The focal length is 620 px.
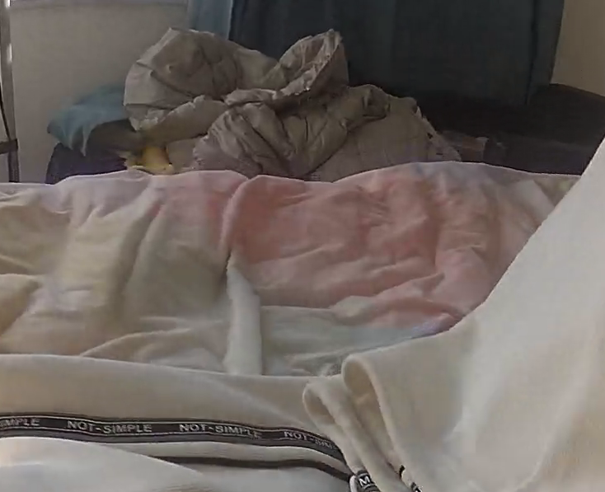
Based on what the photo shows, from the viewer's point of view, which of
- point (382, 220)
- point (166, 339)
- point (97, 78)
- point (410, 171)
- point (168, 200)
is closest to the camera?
point (166, 339)

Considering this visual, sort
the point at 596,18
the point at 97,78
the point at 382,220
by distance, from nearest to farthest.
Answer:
the point at 382,220
the point at 97,78
the point at 596,18

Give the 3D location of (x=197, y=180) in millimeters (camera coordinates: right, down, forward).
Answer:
(-99, -64, 589)

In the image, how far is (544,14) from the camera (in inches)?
76.25

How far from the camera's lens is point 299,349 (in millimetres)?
403

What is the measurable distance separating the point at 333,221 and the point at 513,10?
1686mm

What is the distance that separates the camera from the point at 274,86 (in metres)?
1.386

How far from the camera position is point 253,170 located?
1.205 metres

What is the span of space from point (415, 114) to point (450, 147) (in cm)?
20.2

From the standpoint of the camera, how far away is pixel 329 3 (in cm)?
167.9

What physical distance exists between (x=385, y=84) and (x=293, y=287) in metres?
1.426

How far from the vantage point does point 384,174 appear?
70.6 cm

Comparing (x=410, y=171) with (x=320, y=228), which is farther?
(x=410, y=171)

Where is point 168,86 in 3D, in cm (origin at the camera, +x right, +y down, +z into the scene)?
(-28.2, -35.8, 131.9)

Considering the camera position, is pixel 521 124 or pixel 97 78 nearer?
pixel 97 78

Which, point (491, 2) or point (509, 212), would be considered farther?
point (491, 2)

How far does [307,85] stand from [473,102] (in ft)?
2.853

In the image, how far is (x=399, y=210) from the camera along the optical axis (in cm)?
65.2

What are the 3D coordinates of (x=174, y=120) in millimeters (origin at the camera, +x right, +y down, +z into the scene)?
(-258, -267, 1260)

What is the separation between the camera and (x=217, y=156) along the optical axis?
1.202 meters

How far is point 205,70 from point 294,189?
2.726 ft

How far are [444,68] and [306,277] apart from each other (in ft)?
5.186

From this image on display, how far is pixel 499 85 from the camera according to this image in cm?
200.1
